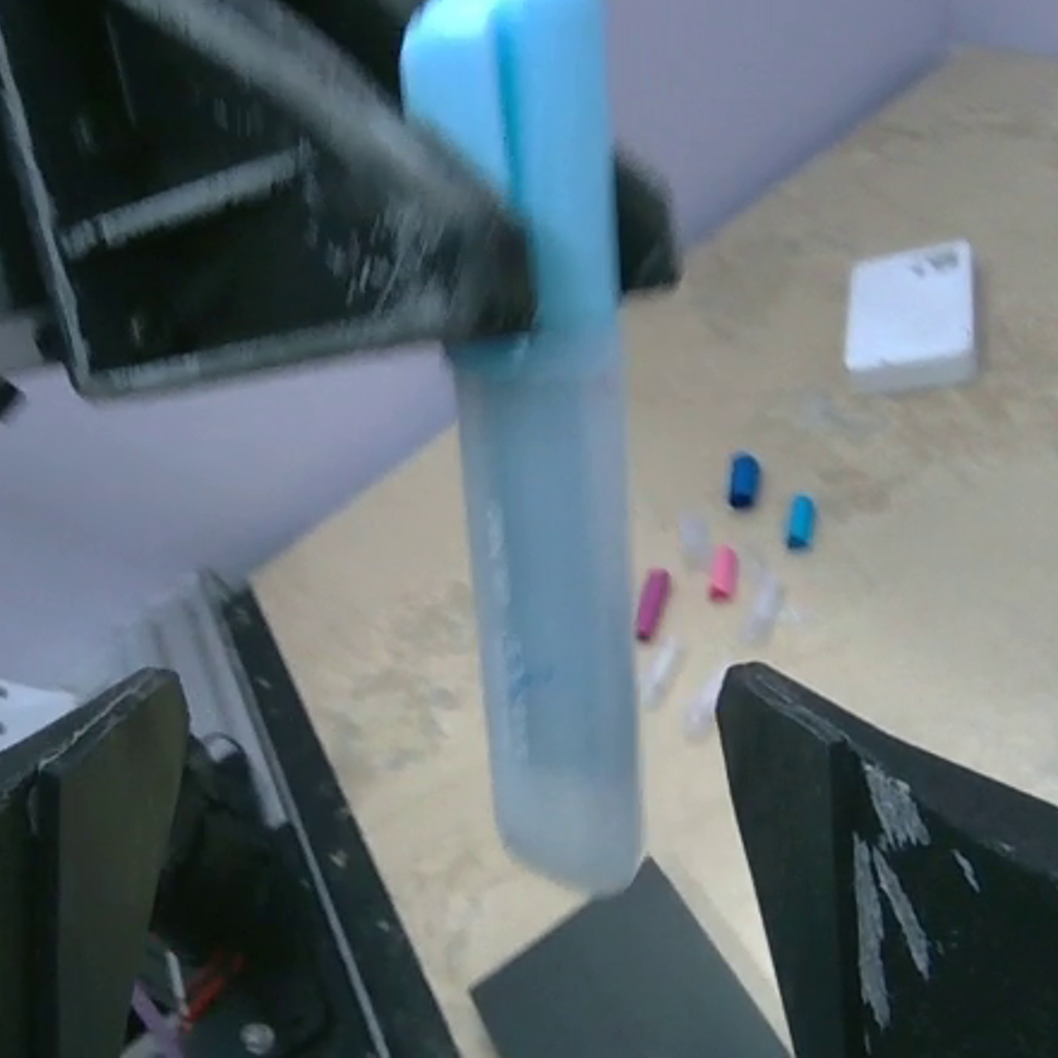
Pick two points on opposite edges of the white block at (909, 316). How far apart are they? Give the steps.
Actual size ≈ 7.0 cm
Edge pixels: (848, 320), (975, 313)
Apparent size = sqrt((975 - 848)^2 + (320 - 313)^2) = 127 px
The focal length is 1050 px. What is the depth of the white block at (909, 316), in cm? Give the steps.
Distance from the camera = focal length * actual size / apparent size = 1050 * 7.0 / 127 = 57.9 cm
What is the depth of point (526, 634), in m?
0.134
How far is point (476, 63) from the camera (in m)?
0.112
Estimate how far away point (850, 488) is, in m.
0.571
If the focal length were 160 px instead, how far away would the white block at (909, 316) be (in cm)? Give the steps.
Distance from the camera = focal length * actual size / apparent size = 160 * 7.0 / 127 = 8.8 cm
